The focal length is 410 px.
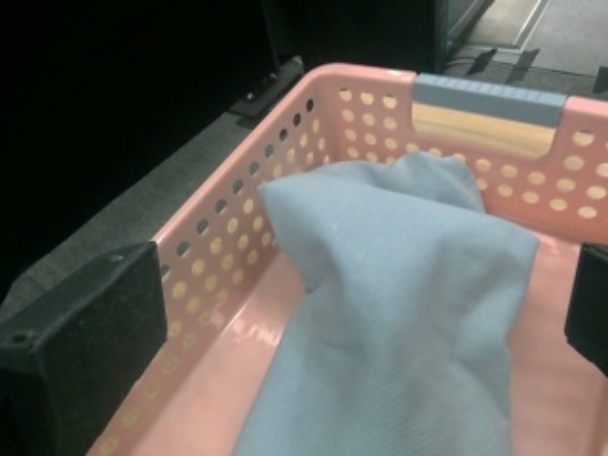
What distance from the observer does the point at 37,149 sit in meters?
0.90

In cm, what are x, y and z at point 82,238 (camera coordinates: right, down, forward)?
(-59.1, 2.8, 114.0)

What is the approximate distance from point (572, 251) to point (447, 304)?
116mm

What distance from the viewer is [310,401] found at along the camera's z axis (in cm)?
16.4

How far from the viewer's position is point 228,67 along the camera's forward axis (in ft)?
3.69

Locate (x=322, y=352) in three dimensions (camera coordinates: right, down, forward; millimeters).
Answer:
(7, 50, 165)

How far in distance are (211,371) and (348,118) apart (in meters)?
0.18

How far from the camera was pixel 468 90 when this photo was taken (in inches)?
8.49

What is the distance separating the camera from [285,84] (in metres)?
1.38

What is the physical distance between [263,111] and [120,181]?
50.0 cm

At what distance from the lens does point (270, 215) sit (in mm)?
195

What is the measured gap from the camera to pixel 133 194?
1.20m

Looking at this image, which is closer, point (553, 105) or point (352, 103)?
point (553, 105)

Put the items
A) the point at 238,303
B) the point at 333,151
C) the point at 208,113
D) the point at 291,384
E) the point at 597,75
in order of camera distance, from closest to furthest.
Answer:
1. the point at 291,384
2. the point at 238,303
3. the point at 333,151
4. the point at 208,113
5. the point at 597,75

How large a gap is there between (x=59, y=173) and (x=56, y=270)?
0.30 meters

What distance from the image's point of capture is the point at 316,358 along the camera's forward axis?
0.17 m

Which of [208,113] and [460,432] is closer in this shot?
[460,432]
